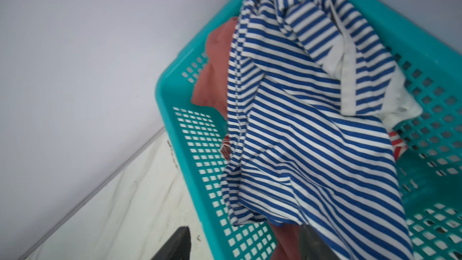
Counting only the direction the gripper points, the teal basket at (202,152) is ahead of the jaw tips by 5.8 inches.
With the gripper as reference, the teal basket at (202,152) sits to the left.
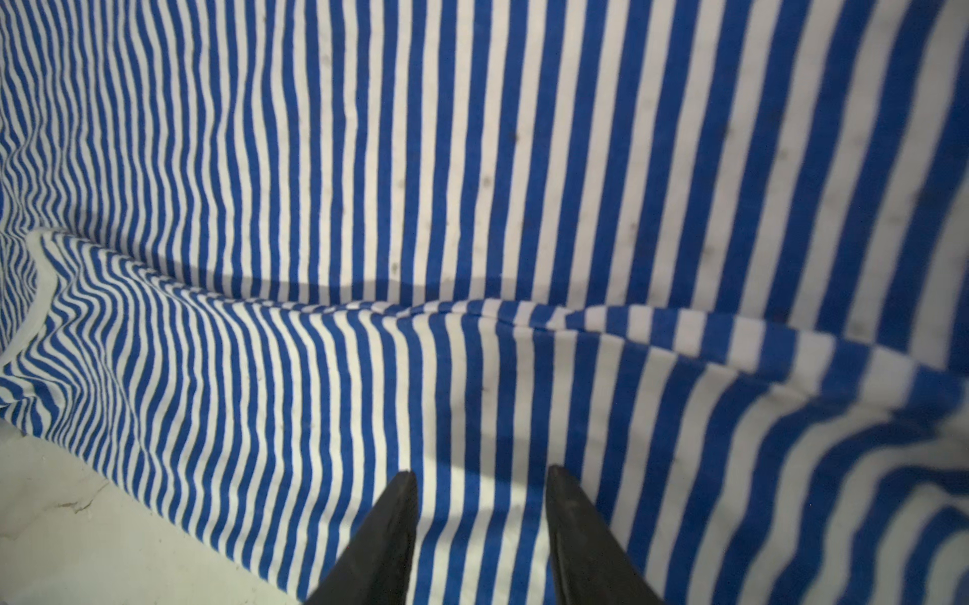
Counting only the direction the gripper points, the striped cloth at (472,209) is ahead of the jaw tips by 1.4 inches.
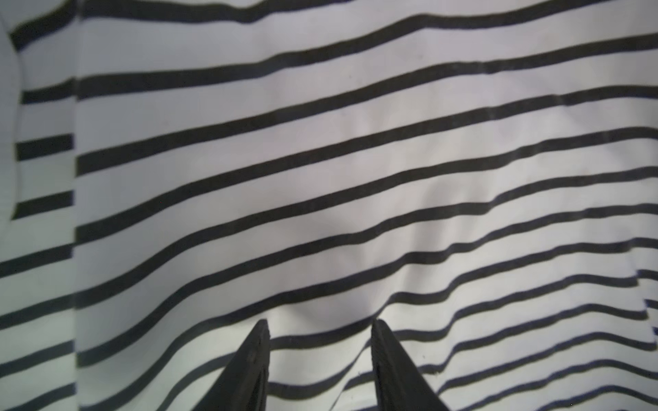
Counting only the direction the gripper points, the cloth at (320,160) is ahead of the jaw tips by 1.3 inches.
